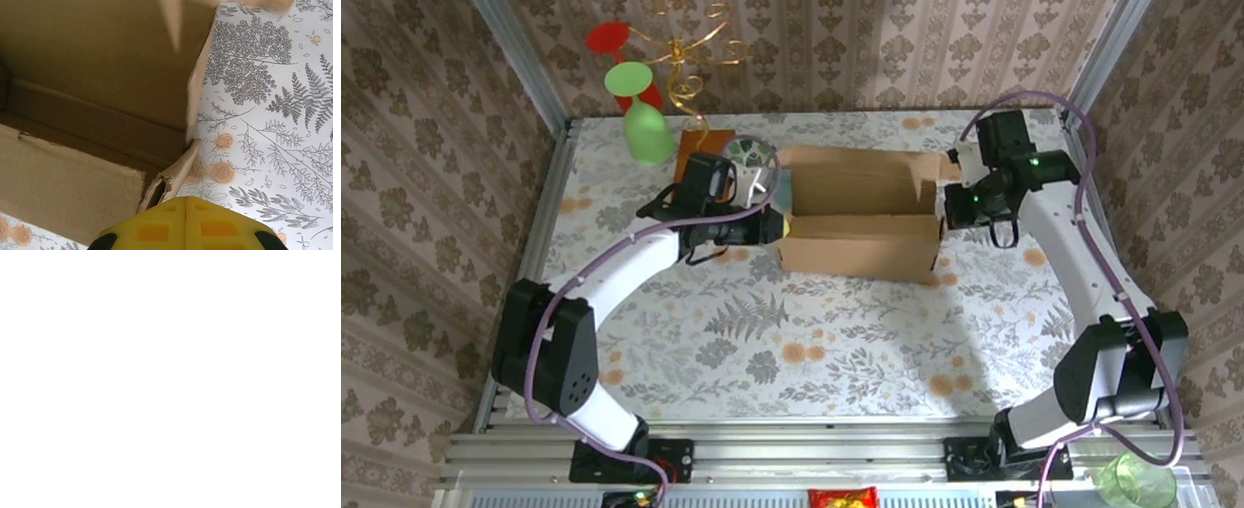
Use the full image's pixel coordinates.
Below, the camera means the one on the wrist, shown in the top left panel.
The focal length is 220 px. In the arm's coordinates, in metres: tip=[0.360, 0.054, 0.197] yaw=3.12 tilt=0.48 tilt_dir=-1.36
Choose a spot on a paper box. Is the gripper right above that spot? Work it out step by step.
Paper box: pixel (85, 73)
Spot straight below the gripper: (200, 155)
Gap right in the image: about -0.129 m
Gap up in the image: about 0.100 m
Image right, in the arm's axes = (cos(yaw), sin(yaw)) = (cos(3.12), sin(3.12)) = (-1.000, 0.022)
Image up, in the arm's axes = (-sin(yaw), cos(yaw)) = (-0.022, -1.000)
Move = gap right * image right + gap up * image up = -0.129 * (-1.000, 0.022) + 0.100 * (-0.022, -1.000) = (0.127, -0.103) m
New position = tip + move = (0.360, 0.054) + (0.127, -0.103) = (0.487, -0.049) m
Length of the move = sqrt(0.127^2 + (-0.103)^2) = 0.164 m
Lined up (within 0.02 m)? 0.164 >= 0.02, so no
